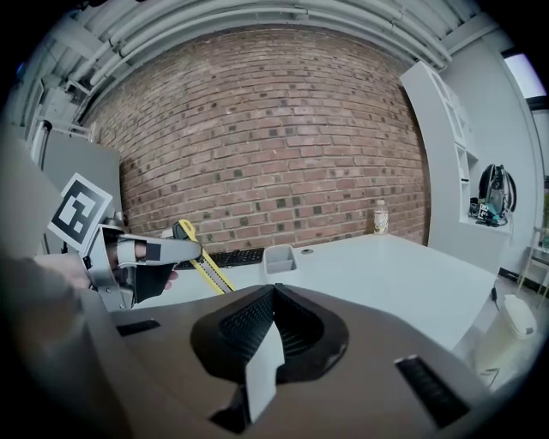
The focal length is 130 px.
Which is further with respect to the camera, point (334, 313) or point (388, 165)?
point (388, 165)

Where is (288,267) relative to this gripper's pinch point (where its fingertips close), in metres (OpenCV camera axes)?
(0.048, 0.086, 0.267)

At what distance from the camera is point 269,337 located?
0.200 meters

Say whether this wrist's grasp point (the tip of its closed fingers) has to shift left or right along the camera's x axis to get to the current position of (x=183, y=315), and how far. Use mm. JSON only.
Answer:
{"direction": "left", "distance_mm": 41}

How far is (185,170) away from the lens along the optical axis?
1.850 feet

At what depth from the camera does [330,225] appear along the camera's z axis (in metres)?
0.637

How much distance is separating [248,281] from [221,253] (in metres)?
0.280

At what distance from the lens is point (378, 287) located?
0.260 meters

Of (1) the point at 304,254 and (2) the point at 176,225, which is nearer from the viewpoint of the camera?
(2) the point at 176,225

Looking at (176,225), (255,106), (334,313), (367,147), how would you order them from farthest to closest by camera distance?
(367,147), (255,106), (176,225), (334,313)

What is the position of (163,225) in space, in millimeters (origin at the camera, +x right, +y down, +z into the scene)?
(-631, 25, 601)

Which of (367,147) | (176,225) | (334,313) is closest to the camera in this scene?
(334,313)

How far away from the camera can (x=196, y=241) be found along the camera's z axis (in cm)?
16.6

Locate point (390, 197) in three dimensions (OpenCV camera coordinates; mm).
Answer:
(707, -141, 629)

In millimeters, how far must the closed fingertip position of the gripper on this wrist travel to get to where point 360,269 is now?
391

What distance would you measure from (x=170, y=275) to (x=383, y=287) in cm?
45.6

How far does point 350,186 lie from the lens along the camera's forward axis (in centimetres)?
61.0

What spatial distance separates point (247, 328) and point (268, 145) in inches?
25.92

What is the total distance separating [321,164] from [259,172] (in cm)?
30.6

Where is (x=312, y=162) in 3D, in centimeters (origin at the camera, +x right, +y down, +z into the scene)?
(18.4, -28.4, 58.6)

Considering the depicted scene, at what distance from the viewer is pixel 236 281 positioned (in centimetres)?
40.7

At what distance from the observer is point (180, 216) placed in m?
0.599

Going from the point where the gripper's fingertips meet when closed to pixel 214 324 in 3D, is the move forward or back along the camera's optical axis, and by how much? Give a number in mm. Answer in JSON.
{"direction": "back", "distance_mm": 59}

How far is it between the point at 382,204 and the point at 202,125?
1.006m

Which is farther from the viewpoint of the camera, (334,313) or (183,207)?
(183,207)

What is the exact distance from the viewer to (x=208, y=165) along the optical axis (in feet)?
1.861

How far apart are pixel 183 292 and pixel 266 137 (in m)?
0.731
